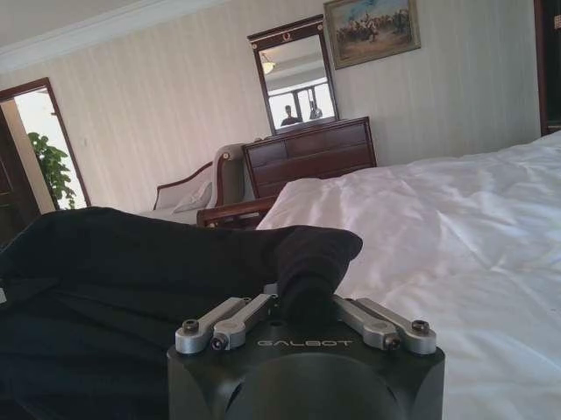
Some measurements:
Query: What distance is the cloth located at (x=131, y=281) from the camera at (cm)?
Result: Around 26.4 cm.
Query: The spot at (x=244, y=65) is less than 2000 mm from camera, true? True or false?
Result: False.
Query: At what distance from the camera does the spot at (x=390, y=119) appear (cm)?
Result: Around 337.9 cm.
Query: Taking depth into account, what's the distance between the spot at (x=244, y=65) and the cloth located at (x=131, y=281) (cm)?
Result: Around 355.5 cm.
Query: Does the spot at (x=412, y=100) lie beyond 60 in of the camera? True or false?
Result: True.
